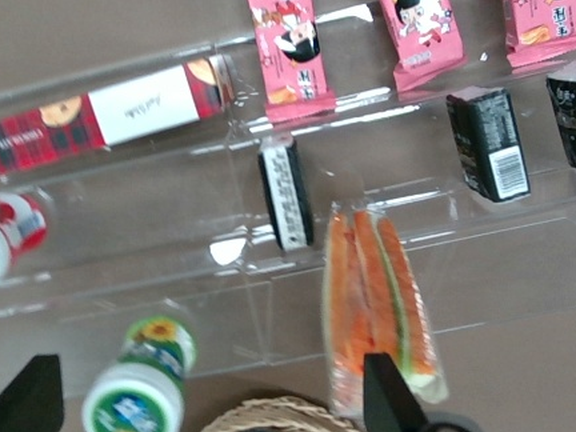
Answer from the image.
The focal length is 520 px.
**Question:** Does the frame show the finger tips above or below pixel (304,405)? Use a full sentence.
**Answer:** In the frame, the finger tips are above pixel (304,405).

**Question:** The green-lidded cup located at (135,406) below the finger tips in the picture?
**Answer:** Yes.

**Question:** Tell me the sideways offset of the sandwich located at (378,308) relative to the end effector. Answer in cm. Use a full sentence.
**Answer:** Lining my fingers up with the sandwich located at (378,308) takes a sideways move of 7.8cm right.

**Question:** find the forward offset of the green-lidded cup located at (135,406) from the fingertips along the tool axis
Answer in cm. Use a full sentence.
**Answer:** Counting only the direction the gripper points, the green-lidded cup located at (135,406) is ahead of the jaw tips by 12.3cm.

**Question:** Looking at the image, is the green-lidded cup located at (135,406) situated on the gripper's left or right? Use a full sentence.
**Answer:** The lateral correction needed for the green-lidded cup located at (135,406) is to the left.

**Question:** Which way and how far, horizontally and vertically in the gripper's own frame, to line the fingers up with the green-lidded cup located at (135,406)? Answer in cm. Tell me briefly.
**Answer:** Shift 5.6cm left and 9.0cm down.

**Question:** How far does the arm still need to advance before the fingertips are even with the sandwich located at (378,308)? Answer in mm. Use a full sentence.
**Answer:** The remaining forward travel before the fingers are even with the sandwich located at (378,308) is 120mm.

